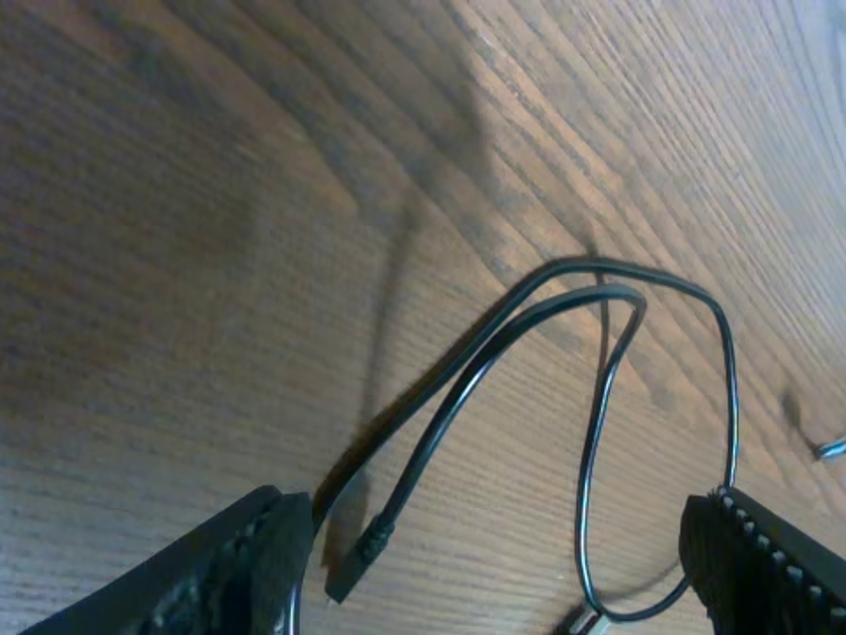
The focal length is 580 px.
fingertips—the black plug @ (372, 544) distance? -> I estimate 3.6 in.
